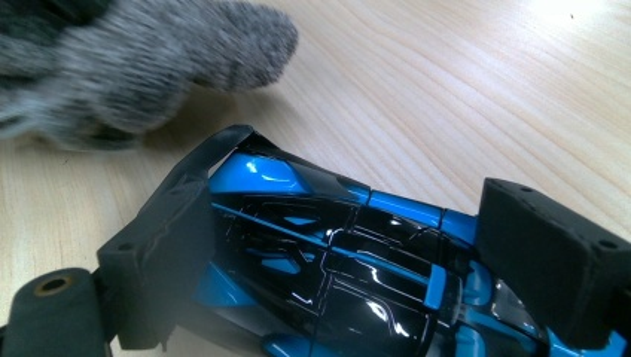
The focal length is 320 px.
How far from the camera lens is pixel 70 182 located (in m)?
0.154

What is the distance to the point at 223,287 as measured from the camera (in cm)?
8.7

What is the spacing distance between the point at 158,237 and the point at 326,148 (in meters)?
0.101

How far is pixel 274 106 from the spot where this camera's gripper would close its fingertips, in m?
0.080

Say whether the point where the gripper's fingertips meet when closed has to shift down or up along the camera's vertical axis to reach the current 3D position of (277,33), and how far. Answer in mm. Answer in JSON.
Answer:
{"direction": "up", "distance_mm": 67}

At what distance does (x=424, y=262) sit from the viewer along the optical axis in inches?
3.51

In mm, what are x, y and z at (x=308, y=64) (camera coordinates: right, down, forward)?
(-4, -66, 188)

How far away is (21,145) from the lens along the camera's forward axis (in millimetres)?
169

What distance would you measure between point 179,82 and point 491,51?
0.552 ft

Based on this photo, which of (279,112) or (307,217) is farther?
(279,112)

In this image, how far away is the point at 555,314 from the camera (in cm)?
6.4

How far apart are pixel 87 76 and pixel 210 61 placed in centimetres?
4.1

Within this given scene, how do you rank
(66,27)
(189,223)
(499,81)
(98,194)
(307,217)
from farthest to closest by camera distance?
1. (499,81)
2. (98,194)
3. (66,27)
4. (307,217)
5. (189,223)

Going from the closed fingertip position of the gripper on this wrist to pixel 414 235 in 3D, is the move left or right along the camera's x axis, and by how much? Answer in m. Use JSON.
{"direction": "right", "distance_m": 0.020}

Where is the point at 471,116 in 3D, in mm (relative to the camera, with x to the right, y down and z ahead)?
(76, -30, 158)

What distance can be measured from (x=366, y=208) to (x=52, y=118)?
0.410ft

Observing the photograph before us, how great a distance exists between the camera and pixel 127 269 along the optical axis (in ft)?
0.187

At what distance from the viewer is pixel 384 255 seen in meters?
0.090

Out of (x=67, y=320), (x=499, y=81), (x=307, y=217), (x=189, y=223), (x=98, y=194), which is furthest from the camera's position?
(x=499, y=81)

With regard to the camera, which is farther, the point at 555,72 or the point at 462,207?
the point at 555,72

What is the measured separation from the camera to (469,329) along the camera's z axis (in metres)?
0.083

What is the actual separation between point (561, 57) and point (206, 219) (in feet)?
0.668

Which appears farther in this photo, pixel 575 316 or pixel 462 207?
pixel 462 207

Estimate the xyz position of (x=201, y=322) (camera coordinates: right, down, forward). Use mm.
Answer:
(-30, 38, 84)

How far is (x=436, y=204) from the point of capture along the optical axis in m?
0.133

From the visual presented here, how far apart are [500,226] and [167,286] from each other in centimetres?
7.6

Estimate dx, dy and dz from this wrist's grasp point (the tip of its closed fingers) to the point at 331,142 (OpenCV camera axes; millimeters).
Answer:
(-1, -24, 43)
